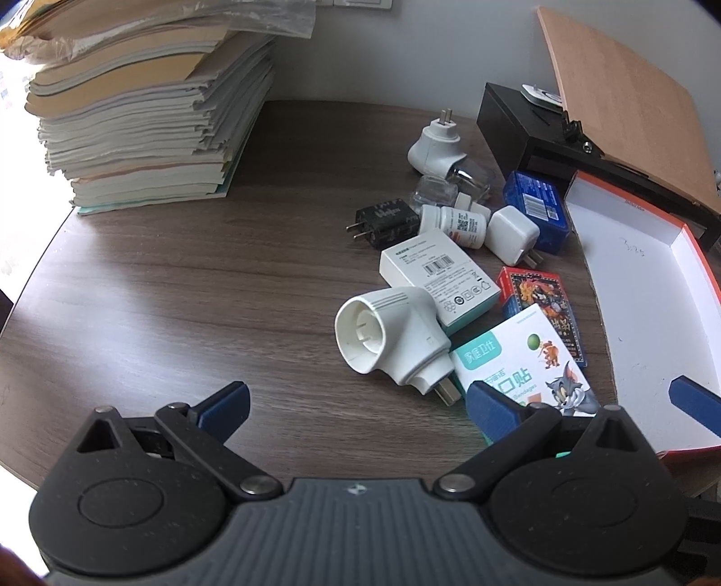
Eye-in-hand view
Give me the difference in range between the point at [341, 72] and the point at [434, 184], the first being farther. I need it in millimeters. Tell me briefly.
Just about 142 mm.
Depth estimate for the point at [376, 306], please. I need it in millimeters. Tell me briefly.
Somewhere near 181 mm.
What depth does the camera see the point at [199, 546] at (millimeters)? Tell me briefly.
Around 40 mm.
